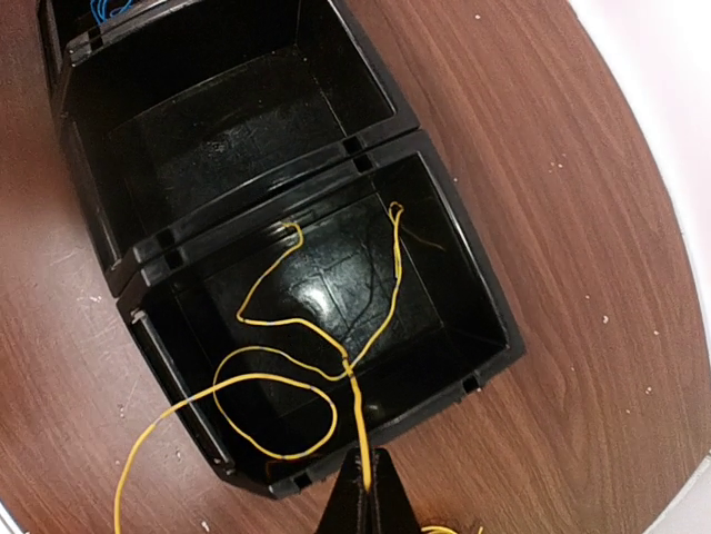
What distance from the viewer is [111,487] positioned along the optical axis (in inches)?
7.76

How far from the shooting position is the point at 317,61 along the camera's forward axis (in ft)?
0.70

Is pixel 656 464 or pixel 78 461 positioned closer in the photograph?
pixel 78 461

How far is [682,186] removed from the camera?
302 mm

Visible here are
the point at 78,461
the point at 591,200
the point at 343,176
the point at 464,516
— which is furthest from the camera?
the point at 591,200

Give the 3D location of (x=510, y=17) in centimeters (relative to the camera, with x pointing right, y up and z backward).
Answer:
(13.4, 22.1, -26.9)

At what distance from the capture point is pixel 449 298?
8.31 inches

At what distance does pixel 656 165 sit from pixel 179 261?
427 millimetres

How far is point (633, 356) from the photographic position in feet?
0.94

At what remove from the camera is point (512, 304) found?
10.15 inches

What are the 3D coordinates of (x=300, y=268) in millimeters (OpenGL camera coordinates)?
(-37, -2, -227)

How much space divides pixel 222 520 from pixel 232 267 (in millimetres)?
180

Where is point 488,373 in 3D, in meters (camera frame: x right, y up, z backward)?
(0.060, -0.051, -0.167)

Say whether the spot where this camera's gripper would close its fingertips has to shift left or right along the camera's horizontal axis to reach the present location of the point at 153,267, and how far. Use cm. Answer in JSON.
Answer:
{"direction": "left", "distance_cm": 8.7}

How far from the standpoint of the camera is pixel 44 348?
19.2 centimetres

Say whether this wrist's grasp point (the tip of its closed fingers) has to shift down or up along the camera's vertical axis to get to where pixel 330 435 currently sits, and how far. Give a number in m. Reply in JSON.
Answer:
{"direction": "down", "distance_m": 0.032}

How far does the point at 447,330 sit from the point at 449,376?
0.06 metres

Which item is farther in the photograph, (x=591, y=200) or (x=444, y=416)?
(x=591, y=200)

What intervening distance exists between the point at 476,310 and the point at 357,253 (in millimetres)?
84

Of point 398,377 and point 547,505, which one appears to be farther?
point 547,505

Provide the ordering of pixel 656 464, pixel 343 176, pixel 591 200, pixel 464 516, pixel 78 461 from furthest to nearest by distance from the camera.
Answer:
1. pixel 656 464
2. pixel 591 200
3. pixel 464 516
4. pixel 78 461
5. pixel 343 176

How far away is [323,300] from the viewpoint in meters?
0.23

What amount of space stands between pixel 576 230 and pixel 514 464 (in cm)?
19.5

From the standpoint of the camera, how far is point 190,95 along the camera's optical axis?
0.21m

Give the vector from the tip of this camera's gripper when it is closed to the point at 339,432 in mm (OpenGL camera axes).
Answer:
(-13, -30, -86)

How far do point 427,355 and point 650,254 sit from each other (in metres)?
0.27

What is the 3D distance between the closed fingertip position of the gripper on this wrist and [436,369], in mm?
102
